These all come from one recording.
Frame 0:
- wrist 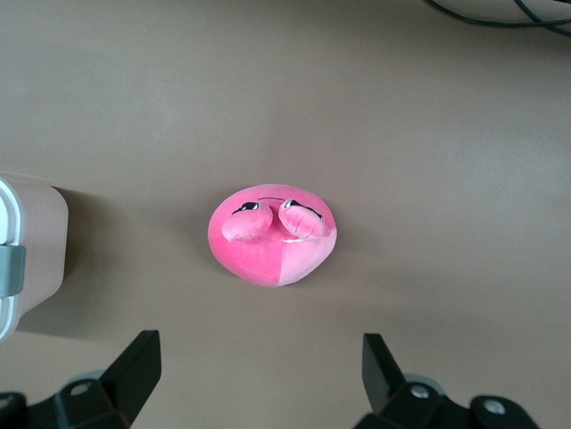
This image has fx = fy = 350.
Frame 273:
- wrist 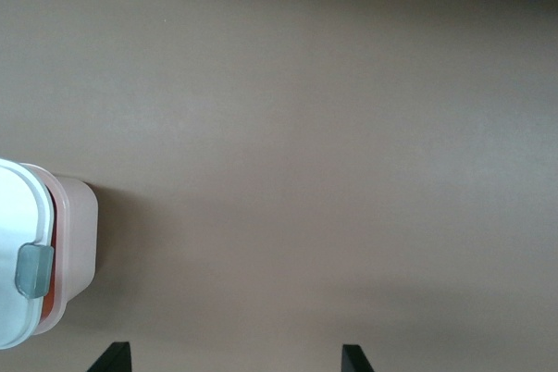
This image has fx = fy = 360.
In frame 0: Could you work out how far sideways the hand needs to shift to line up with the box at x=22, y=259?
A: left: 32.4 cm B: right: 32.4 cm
A
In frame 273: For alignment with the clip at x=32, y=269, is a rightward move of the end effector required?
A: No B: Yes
A
